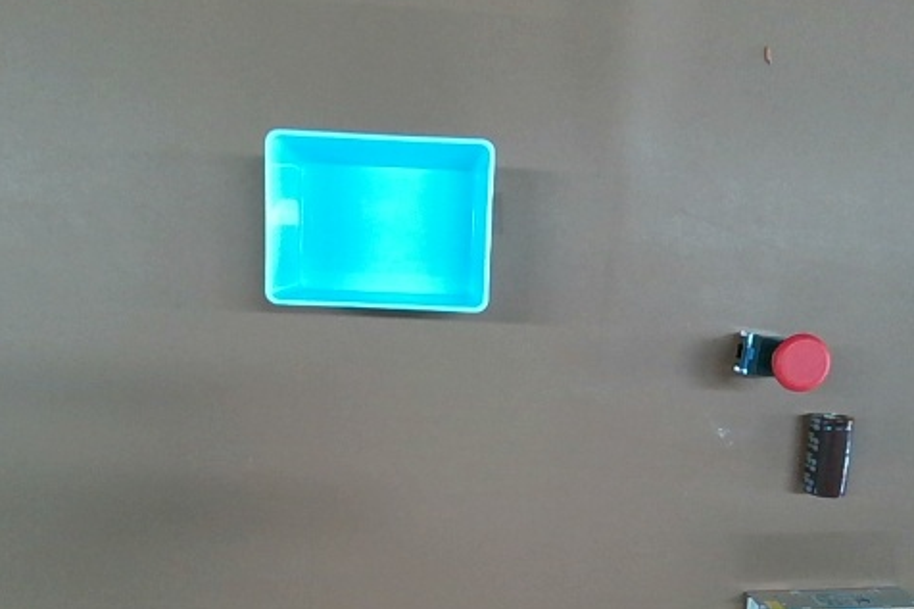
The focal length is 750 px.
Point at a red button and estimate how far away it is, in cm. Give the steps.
Position in the image: (799, 358)
Edges: (772, 362), (830, 362)
Apparent span = 830 - 772 = 58 px
Actual span: about 3.9 cm
Depth = focal length * actual span / apparent span = 750 * 3.9 / 58 = 50.4 cm
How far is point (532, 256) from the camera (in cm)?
54.7
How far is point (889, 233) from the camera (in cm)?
55.2
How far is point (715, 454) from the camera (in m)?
0.578
